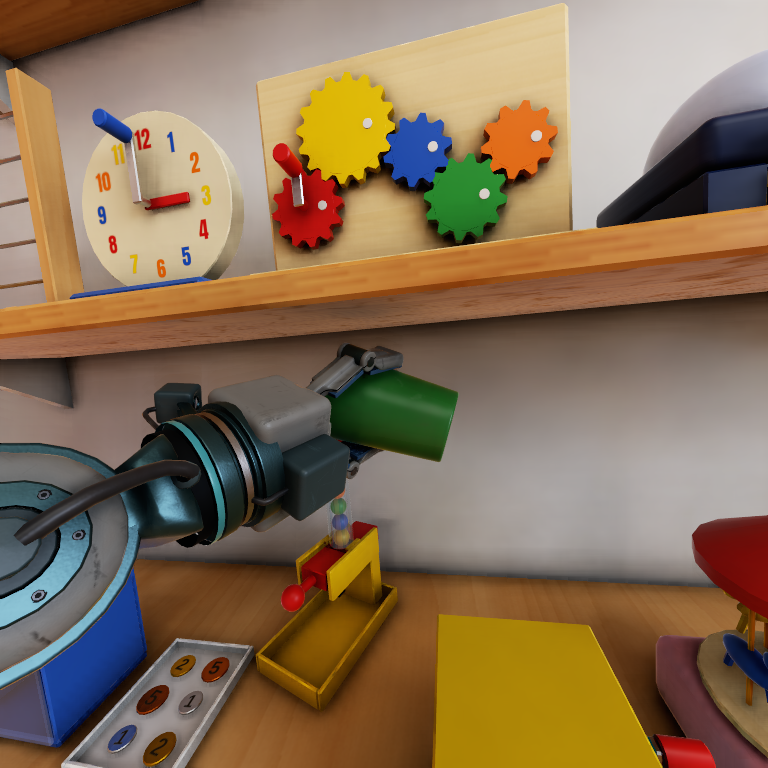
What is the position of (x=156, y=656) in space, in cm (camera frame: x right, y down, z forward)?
(-26.0, 31.2, 37.6)

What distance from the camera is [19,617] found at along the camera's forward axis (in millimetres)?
88

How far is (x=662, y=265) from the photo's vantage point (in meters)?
0.168

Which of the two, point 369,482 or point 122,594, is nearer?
point 122,594

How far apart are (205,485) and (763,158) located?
32.8 cm

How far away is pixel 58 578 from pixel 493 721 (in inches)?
8.71

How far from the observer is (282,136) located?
0.294 metres

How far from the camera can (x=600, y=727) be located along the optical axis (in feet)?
0.577

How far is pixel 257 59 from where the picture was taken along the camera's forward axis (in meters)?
0.444

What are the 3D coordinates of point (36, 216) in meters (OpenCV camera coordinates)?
(-0.348, -0.168, 0.329)

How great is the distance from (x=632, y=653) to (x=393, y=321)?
16.67 inches

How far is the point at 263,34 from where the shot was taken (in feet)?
1.440

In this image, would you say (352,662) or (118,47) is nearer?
(352,662)

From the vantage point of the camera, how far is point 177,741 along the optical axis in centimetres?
28.5

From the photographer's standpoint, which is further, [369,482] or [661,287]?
[369,482]

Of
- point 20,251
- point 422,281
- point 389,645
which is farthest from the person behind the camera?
point 20,251

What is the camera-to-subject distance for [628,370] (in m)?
0.405

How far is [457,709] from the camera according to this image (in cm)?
19.0

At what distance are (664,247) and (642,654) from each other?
40.1 centimetres

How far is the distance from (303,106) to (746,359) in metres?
0.544

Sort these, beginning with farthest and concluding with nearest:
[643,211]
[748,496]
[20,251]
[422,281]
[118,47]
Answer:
1. [20,251]
2. [118,47]
3. [748,496]
4. [643,211]
5. [422,281]

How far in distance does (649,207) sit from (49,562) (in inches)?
14.36

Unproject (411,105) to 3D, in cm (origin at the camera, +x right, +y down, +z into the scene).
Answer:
(2.3, -23.1, 27.2)
